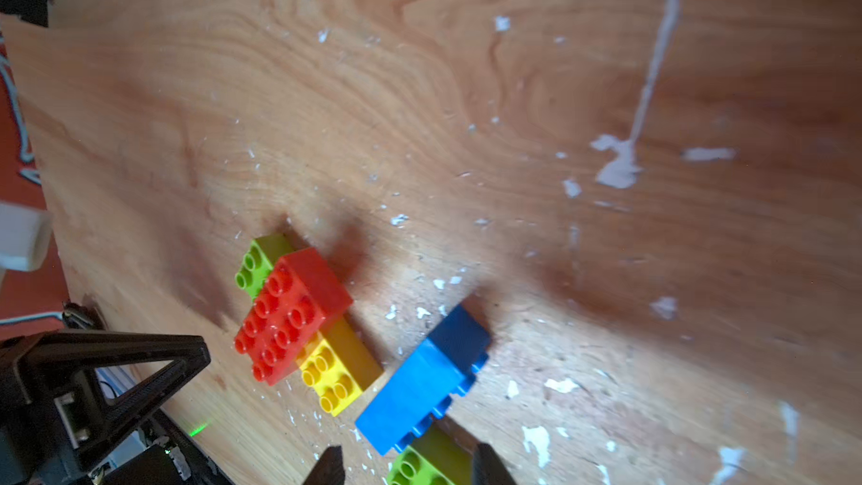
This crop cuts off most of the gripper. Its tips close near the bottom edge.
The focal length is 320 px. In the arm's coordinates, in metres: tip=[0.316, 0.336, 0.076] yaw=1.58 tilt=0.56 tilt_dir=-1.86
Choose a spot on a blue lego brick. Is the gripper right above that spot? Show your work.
Blue lego brick: at (442, 365)
Where the gripper would land: (455, 401)
Gap right in the picture ≈ -0.004 m
Gap up in the picture ≈ 0.015 m
Picture right, in the arm's axes = (cos(yaw), sin(yaw)) = (cos(1.58), sin(1.58)) = (-0.009, 1.000)
Picture up, in the arm's axes = (-sin(yaw), cos(yaw)) = (-1.000, -0.009)
Move = gap right × picture right + gap up × picture up = -0.004 × (-0.009, 1.000) + 0.015 × (-1.000, -0.009) = (-0.015, -0.004) m
Goal = tip + move = (0.316, 0.336) + (-0.015, -0.004) = (0.301, 0.332) m
Distance to move = √((-0.015)² + (-0.004)²) = 0.016 m
Lined up (within 0.02 m)? 0.016 < 0.02, so yes
